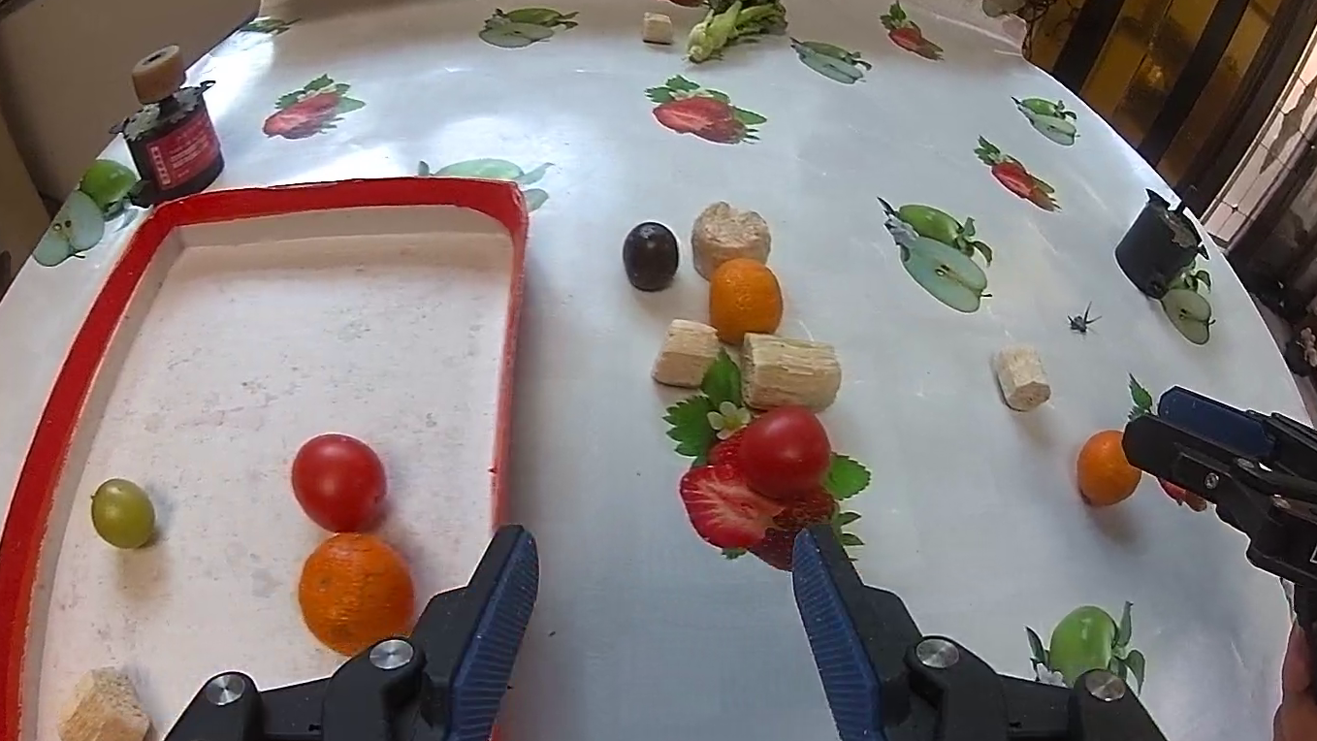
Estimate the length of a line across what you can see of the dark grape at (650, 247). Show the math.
Real size ≈ 3.0 cm
Endpoints: (650, 221), (650, 291)
Size in pixels = 291 - 221 = 70 px
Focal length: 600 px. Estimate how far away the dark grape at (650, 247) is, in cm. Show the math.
Distance = focal length × real size / size in pixels = 600 × 3.0 / 70 = 25.7 cm
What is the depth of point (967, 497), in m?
0.225
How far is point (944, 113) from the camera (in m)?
0.446
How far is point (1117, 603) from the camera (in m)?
0.202
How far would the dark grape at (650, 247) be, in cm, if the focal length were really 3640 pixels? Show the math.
Distance = focal length × real size / size in pixels = 3640 × 3.0 / 70 = 156.0 cm
